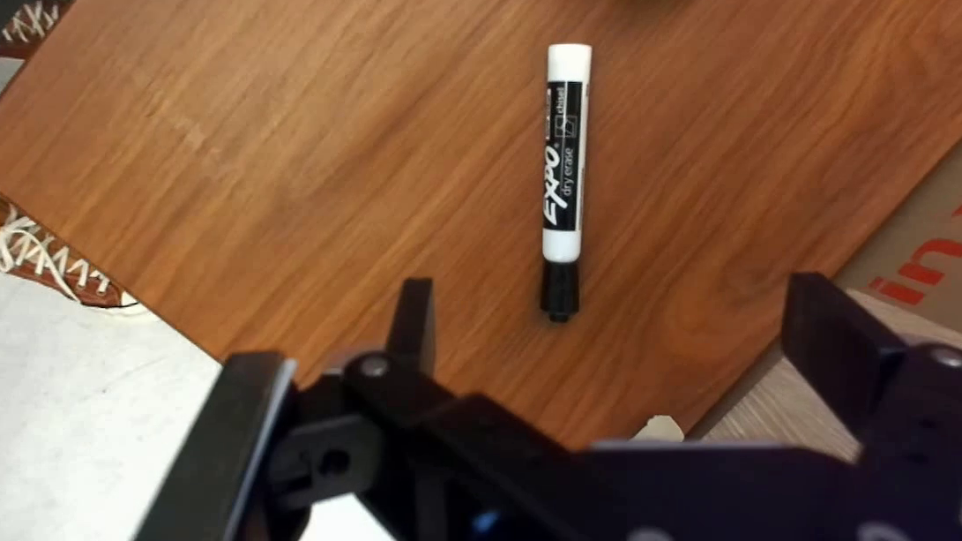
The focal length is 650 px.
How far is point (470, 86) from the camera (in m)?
0.282
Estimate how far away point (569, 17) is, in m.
0.278
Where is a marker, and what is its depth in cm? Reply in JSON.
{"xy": [568, 56], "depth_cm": 26.4}
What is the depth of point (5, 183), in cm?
28.7
